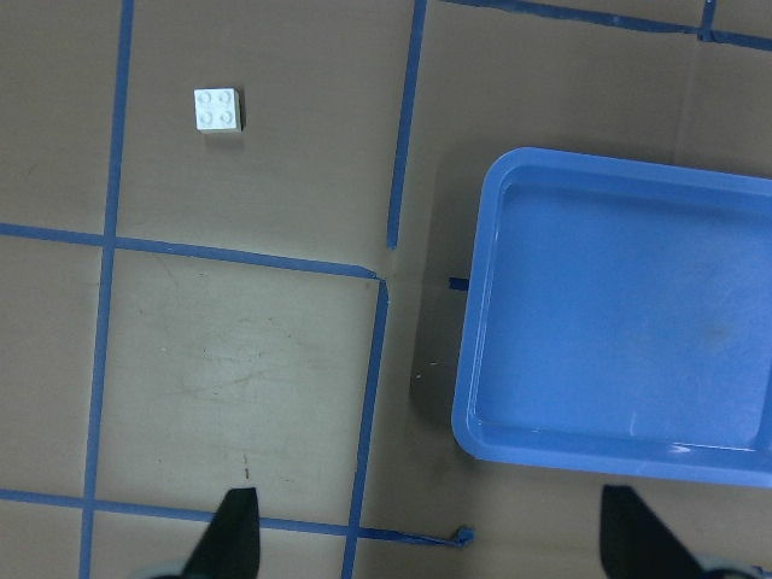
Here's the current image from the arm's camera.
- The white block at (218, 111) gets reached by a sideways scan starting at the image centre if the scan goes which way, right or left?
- Left
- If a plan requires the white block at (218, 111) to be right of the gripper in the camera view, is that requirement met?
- No
